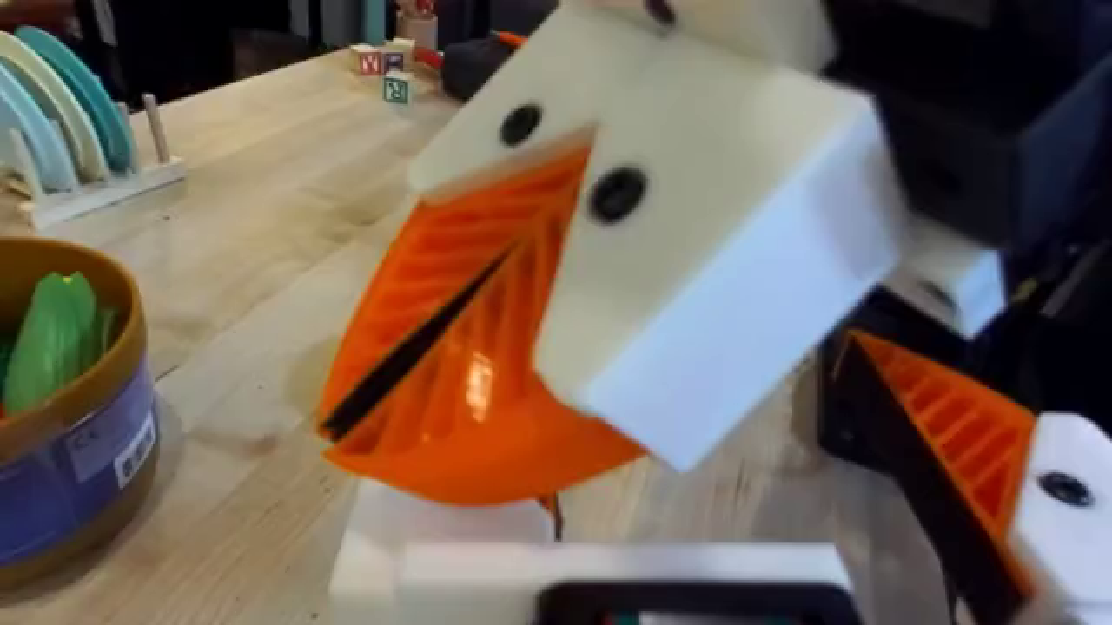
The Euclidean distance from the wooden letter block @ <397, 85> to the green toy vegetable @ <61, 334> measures 60 cm.
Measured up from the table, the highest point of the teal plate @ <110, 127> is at 12 cm.
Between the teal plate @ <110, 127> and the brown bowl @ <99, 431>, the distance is 35 cm.
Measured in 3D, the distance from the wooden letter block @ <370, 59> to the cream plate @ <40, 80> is 46 cm.
